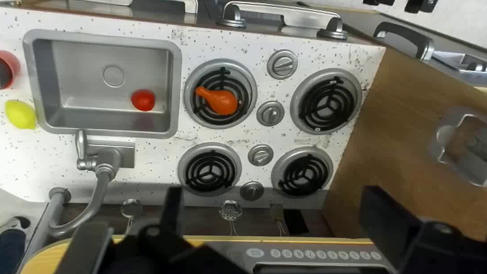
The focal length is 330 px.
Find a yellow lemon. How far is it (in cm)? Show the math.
Location: (19, 112)
Edge pixels: (6, 113), (35, 115)
Span in pixels = √((35 - 6)² + (115 - 113)²) = 29 px
True span ≈ 4.7 cm
Distance = focal length · true span / span in pixels = 330 · 4.7 / 29 = 53.5 cm
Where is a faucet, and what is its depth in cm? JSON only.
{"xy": [102, 163], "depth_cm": 58.3}
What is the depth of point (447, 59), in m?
0.51
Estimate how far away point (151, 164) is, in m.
0.64
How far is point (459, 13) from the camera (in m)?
1.09
